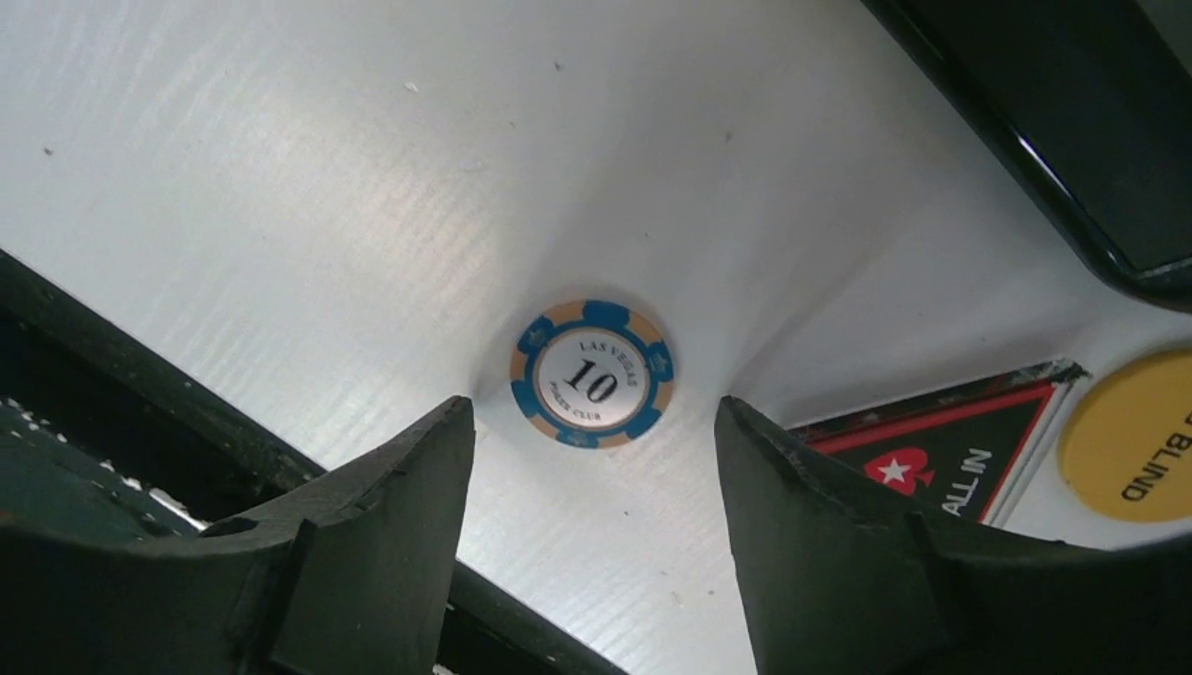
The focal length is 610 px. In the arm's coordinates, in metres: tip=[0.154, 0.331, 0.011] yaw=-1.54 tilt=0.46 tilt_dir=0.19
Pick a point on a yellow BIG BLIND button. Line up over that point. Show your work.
Yellow BIG BLIND button: pixel (1128, 435)
Where the gripper would land: (596, 398)
Error right in the picture ≈ 0.128 m
Error up in the picture ≈ -0.003 m
Picture right, in the arm's axes = (cos(yaw), sin(yaw)) = (cos(-1.54), sin(-1.54)) = (0.031, -1.000)
Picture up, in the arm's axes = (-sin(yaw), cos(yaw)) = (1.000, 0.031)
Move = error right · picture right + error up · picture up = 0.128 · (0.031, -1.000) + (-0.003) · (1.000, 0.031) = (0.001, -0.128) m
New position = tip + move = (0.154, 0.331) + (0.001, -0.128) = (0.155, 0.203) m
Distance to move = √(0.001² + (-0.128)²) = 0.128 m
Lined up before moving (within 0.02 m)? 0.128 ≥ 0.02, so no
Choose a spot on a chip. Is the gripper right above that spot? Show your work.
Chip: pixel (593, 364)
Where the gripper would land: (596, 398)
Error right in the picture ≈ -0.001 m
Error up in the picture ≈ 0.009 m
Picture right, in the arm's axes = (cos(yaw), sin(yaw)) = (cos(-1.54), sin(-1.54)) = (0.031, -1.000)
Picture up, in the arm's axes = (-sin(yaw), cos(yaw)) = (1.000, 0.031)
Move = error right · picture right + error up · picture up = -0.001 · (0.031, -1.000) + 0.009 · (1.000, 0.031) = (0.009, 0.001) m
New position = tip + move = (0.154, 0.331) + (0.009, 0.001) = (0.163, 0.332) m
Distance to move = √(0.009² + 0.001²) = 0.009 m
Lined up (within 0.02 m)? 0.009 < 0.02, so yes
